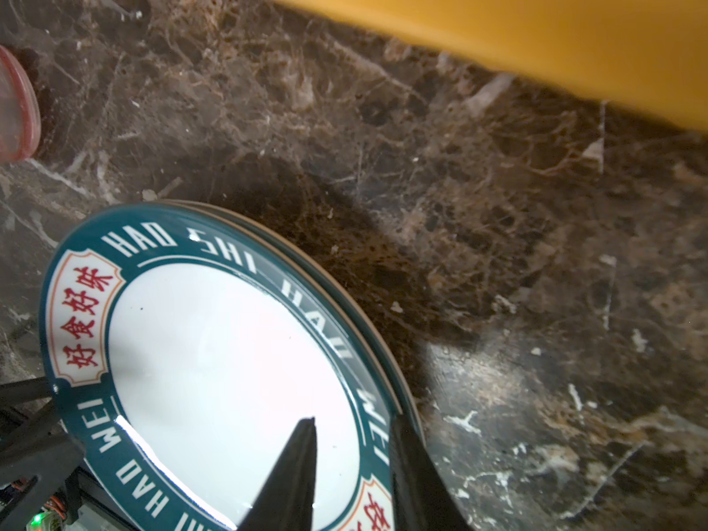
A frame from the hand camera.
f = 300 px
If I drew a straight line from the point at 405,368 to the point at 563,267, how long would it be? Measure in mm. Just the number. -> 69
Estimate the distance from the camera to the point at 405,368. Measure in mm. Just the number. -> 127
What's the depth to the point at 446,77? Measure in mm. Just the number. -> 94
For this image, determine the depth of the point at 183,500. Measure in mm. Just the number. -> 179
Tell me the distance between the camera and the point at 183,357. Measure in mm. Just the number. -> 152
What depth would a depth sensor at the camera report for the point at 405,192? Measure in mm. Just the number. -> 107
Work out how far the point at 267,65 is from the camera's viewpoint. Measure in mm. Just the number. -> 111
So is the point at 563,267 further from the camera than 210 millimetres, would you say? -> No.
